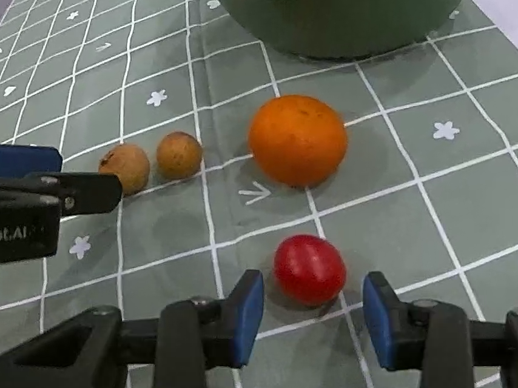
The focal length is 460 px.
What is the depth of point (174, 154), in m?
0.22
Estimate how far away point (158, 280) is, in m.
0.20
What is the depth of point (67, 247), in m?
0.22
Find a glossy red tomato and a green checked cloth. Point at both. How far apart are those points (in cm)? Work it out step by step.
Glossy red tomato: at (311, 269), depth: about 16.7 cm
Green checked cloth: at (474, 142), depth: about 21.4 cm
Offset across the image: about 9.4 cm
Depth offset = 21.4 - 16.7 = 4.7 cm
Straight-line distance = sqrt(offset across the image^2 + depth offset^2) = sqrt(9.4^2 + 4.7^2) = 10.5 cm
